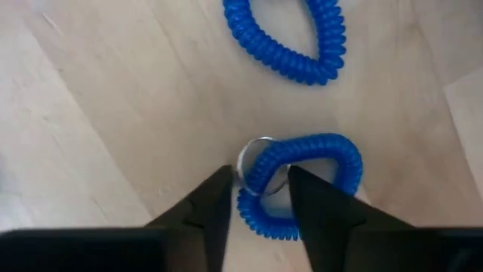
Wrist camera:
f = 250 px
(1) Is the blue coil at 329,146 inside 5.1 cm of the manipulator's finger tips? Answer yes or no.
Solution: Yes
